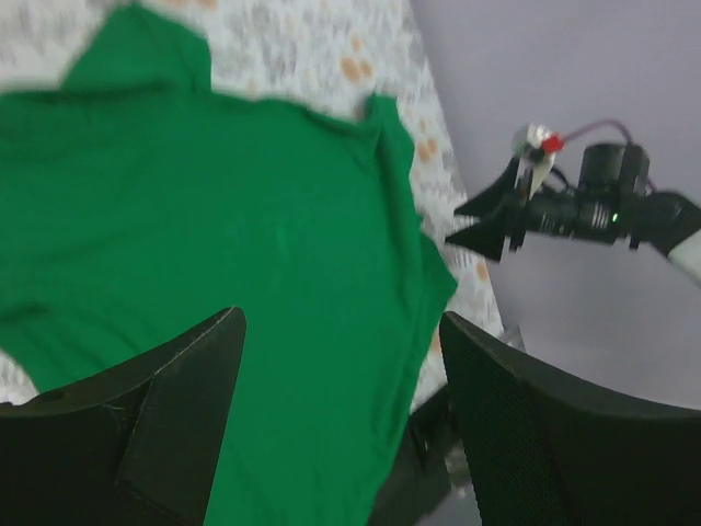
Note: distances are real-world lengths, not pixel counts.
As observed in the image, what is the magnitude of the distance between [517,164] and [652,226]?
0.171 m

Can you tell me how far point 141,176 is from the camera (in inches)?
14.08

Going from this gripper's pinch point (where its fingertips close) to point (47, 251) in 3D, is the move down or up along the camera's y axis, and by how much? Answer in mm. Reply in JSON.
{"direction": "up", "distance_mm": 29}

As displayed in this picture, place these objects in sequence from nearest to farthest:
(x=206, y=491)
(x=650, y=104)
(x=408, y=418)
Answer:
(x=206, y=491) → (x=408, y=418) → (x=650, y=104)

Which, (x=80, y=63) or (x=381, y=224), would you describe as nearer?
(x=80, y=63)

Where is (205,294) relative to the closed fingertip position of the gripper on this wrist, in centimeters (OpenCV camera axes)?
(-11.9, 0.6, 23.0)

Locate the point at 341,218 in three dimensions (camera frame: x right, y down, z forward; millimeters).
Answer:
(-1, -59, 526)

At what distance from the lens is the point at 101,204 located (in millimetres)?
330

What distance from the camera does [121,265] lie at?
0.332 m

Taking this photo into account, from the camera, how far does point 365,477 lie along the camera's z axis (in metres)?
0.464

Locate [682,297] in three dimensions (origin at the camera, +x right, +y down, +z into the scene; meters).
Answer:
(0.527, 0.047, 0.655)

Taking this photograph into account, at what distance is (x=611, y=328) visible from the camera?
0.728m

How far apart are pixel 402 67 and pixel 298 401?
55.9 centimetres

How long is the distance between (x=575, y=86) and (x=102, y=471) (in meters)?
0.804

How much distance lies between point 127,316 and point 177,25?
282mm

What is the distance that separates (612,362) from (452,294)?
331 mm

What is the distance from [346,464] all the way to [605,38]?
2.311 feet

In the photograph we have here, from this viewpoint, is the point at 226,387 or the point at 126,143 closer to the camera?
the point at 226,387

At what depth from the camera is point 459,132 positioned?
31.79 inches

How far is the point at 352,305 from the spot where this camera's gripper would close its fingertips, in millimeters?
361

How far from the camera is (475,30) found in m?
0.751

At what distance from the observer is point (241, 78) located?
1.502 feet

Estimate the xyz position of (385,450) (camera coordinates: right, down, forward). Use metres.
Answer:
(0.050, 0.212, 0.493)

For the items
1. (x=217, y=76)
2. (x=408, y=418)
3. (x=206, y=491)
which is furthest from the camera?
(x=408, y=418)

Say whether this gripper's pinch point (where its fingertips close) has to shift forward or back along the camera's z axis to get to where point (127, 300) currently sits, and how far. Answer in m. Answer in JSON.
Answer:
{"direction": "forward", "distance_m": 0.181}

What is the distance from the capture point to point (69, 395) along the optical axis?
75 millimetres
